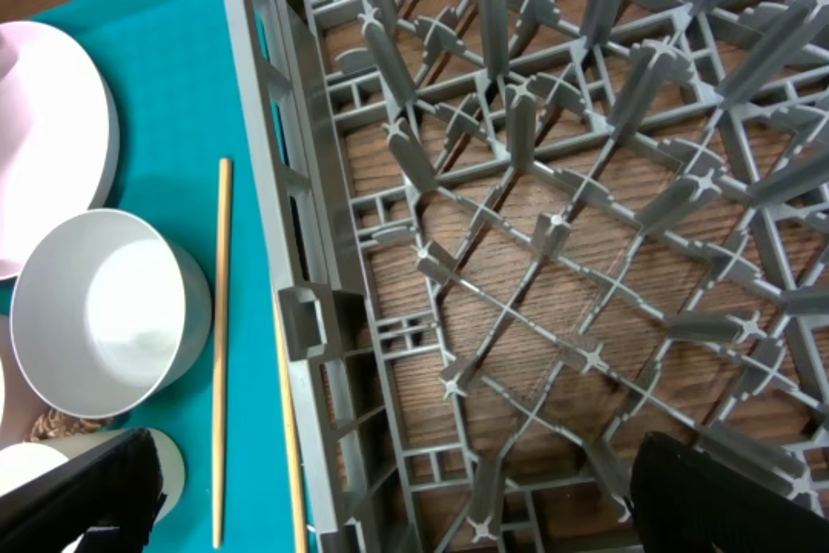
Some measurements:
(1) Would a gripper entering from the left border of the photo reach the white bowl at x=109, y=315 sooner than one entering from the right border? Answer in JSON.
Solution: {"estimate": "yes"}
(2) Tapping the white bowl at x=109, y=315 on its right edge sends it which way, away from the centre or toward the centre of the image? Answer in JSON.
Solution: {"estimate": "away from the centre"}
